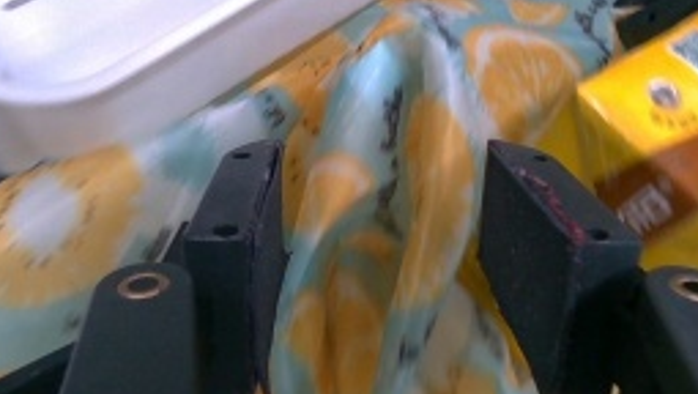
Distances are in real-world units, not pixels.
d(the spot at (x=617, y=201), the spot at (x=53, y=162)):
125 mm
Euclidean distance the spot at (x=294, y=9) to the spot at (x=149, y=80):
49 mm
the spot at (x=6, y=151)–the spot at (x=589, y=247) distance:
133 mm
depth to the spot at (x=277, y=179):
97 mm
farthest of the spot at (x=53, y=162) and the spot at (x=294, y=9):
the spot at (x=294, y=9)
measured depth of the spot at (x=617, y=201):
106 mm
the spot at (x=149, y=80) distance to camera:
139 mm
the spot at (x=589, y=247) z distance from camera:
72 mm
